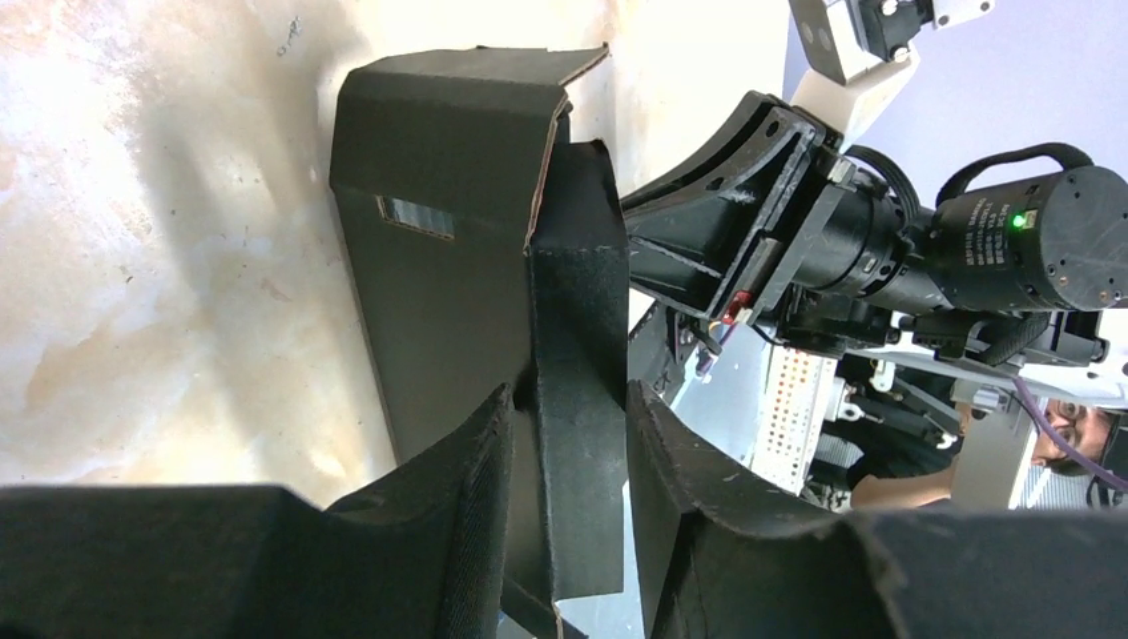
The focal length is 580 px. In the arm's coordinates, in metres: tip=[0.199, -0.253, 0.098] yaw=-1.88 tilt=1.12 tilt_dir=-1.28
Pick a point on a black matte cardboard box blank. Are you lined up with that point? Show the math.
Black matte cardboard box blank: at (479, 203)
Where the gripper would land if lowered vertically: (451, 361)
Gap right in the image ≈ -0.016 m (measured in the arm's xy plane; from this camera angle, the point appears right of the landing spot)
Gap up in the image ≈ 0.050 m
Image right, in the arm's axes = (cos(yaw), sin(yaw)) = (cos(-1.88), sin(-1.88)) = (-0.304, -0.953)
Image up, in the arm's axes = (-sin(yaw), cos(yaw)) = (0.953, -0.304)
Move = gap right × image right + gap up × image up = -0.016 × (-0.304, -0.953) + 0.050 × (0.953, -0.304) = (0.053, 0.000) m
Goal = tip + move = (0.199, -0.253) + (0.053, 0.000) = (0.252, -0.253) m
Distance to move = √(0.053² + 0.000²) = 0.053 m
Lined up (within 0.02 m)? 0.053 ≥ 0.02, so no
